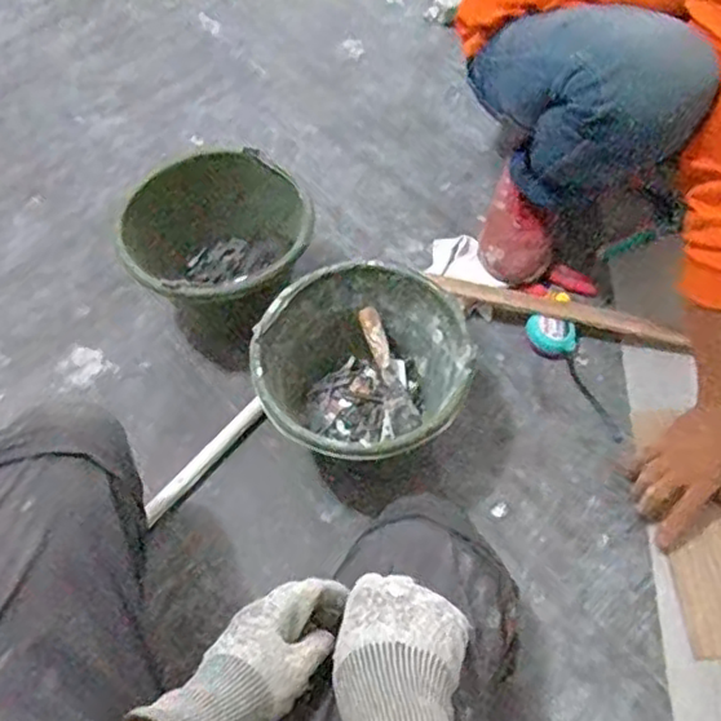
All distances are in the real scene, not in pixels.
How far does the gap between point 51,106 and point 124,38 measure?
8.87 inches

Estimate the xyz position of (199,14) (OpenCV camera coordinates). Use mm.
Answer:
(-337, -724, 1513)

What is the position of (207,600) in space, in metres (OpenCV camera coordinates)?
(-0.187, 0.293, 0.883)

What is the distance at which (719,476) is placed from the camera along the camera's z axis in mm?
847

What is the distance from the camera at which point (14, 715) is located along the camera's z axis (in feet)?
1.651

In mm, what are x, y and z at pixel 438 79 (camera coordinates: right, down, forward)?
(146, -525, 1349)

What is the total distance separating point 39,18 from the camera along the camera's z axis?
5.096ft

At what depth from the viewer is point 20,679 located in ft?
1.702

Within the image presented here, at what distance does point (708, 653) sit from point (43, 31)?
165.0 centimetres

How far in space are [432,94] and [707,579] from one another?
3.064ft

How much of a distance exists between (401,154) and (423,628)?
95.0 centimetres

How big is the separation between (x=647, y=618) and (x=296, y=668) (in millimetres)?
495

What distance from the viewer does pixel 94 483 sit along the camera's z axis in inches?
24.78

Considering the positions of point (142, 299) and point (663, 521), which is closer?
point (663, 521)

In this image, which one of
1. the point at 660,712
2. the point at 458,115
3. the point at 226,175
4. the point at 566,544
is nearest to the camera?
the point at 660,712

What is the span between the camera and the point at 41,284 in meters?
1.208

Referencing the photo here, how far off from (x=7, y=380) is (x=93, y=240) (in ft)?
0.958

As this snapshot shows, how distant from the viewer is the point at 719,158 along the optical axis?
71.2 centimetres

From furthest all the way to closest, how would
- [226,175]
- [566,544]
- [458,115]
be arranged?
1. [458,115]
2. [226,175]
3. [566,544]

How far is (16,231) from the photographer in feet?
4.181

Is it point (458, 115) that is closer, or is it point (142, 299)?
point (142, 299)

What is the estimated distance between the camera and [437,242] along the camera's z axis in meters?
1.126

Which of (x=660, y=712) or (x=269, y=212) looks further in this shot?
(x=269, y=212)
